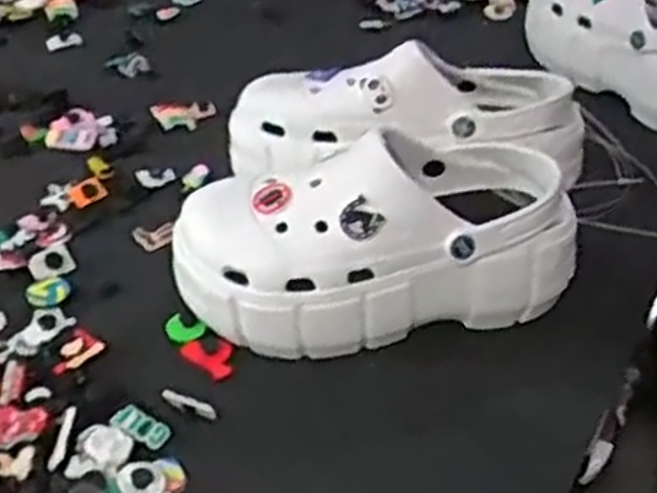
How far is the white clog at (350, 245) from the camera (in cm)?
56.5
